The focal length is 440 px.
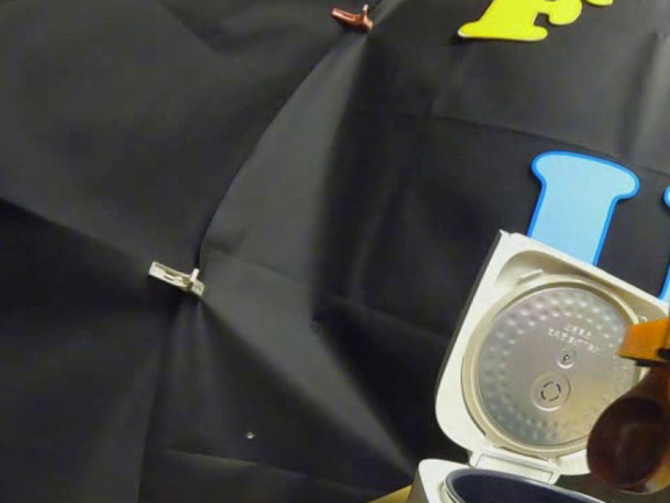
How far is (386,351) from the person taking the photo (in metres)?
0.68

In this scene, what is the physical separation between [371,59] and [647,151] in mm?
623

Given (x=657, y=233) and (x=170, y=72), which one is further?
(x=170, y=72)

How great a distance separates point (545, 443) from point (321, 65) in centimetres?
88.2

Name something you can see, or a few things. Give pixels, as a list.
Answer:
- spoon [644,434]

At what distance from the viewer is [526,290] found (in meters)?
0.40

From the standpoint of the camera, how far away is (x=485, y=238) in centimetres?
63.6

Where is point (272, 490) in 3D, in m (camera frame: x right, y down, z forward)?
(-0.138, 0.458, 0.657)

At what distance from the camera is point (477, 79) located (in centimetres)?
75.3

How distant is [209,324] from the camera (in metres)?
0.69

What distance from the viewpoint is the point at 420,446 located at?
2.164 feet

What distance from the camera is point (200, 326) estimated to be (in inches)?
26.91

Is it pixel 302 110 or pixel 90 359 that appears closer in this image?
pixel 90 359

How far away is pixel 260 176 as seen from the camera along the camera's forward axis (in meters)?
0.78

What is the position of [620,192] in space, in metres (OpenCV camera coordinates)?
(0.409, -0.124, 0.546)

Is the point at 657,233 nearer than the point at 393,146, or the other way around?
the point at 657,233

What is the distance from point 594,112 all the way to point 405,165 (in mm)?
345

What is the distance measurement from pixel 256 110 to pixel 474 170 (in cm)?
40.8
